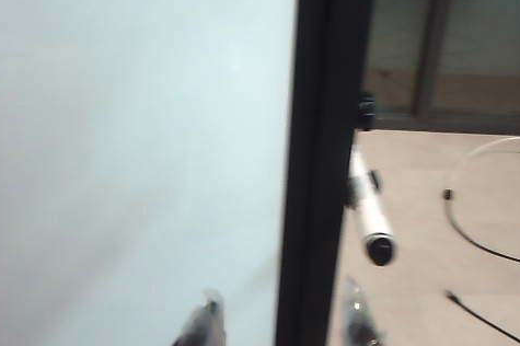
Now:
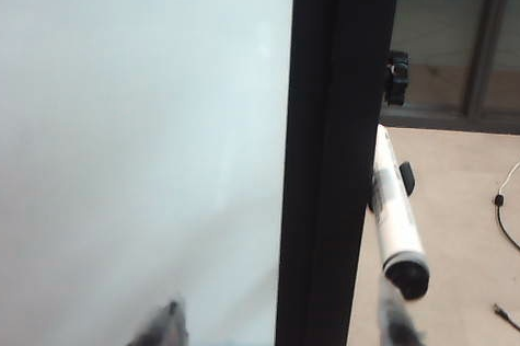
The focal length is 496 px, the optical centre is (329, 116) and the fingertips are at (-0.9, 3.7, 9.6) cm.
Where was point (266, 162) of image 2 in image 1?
[269, 174]
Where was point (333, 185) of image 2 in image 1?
[321, 190]
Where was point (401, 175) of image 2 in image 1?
[372, 179]
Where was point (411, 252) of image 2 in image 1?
[382, 234]
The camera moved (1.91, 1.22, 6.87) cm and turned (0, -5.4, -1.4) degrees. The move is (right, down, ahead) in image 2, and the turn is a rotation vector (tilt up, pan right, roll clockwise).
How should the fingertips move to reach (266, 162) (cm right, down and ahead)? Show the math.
Same point in image 1: (269, 174)
Lens distortion: small
Without the rotation = (269, 174) rotated by (0, 5.4, 1.4) degrees = (315, 173)
Shift in x = 315 - 266 = 49 px
Pixels from centre = 315 - 329 = -14 px
Depth = (focal length * move right - pixels from centre * move ahead) / shift = (496 * 1.91 - (-14) * 6.87) / 49 = (947.36 - (-96.18)) / 49 = 1043.54 / 49 = 21.3 cm
Right of the camera = (x - centre x) * depth / focal length = (266 - 329) * 21.3 / 496 = -2.7 cm
Down from the camera = (y - centre y) * depth / focal length = (162 - 116) * 21.3 / 496 = 2.0 cm
From the fingertips = (right, down, depth) - fingertips = (-2.7, 2.0, 21.3) - (-0.9, 3.7, 9.6) = (-1.8, -1.7, 11.7) cm
Would closing now pinch that exact spot? no
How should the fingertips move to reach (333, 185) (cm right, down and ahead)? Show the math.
Same point in image 1: (321, 190)
Lens distortion: small
Without the rotation = (321, 190) rotated by (0, 5.4, 1.4) degrees = (366, 191)
Shift in x = 366 - 333 = 33 px
Pixels from centre = 366 - 329 = 37 px
Depth = (focal length * move right - pixels from centre * move ahead) / shift = (496 * 1.91 - 37 * 6.87) / 33 = (947.36 - 254.19) / 33 = 693.17 / 33 = 21.0 cm
Right of the camera = (x - centre x) * depth / focal length = (333 - 329) * 21.0 / 496 = 0.2 cm
Down from the camera = (y - centre y) * depth / focal length = (185 - 116) * 21.0 / 496 = 2.9 cm
From the fingertips = (right, down, depth) - fingertips = (0.2, 2.9, 21.0) - (-0.9, 3.7, 9.6) = (1.1, -0.8, 11.4) cm
Would closing now pinch that exact spot? no
